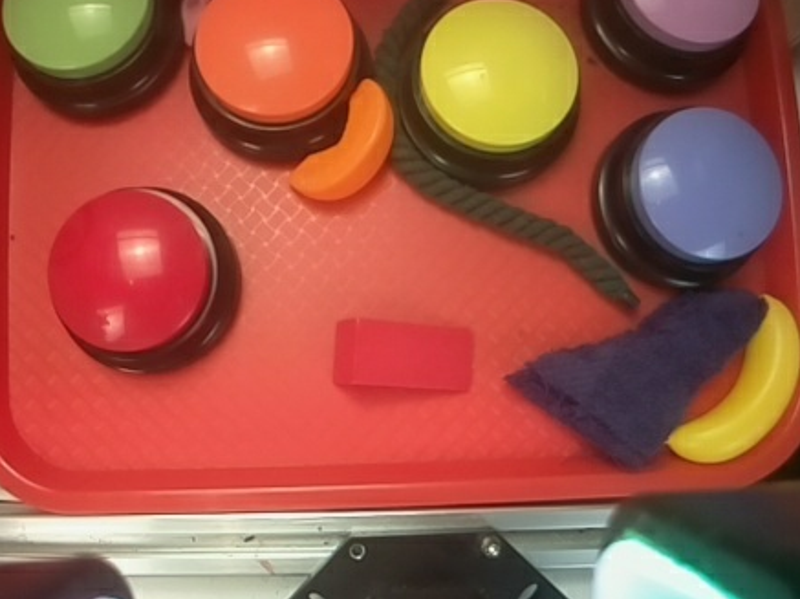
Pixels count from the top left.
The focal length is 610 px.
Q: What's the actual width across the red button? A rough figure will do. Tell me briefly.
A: In reality, the red button is 3 inches wide.
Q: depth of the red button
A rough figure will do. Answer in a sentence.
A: The distance from the camera to the red button comes out to 10 inches.
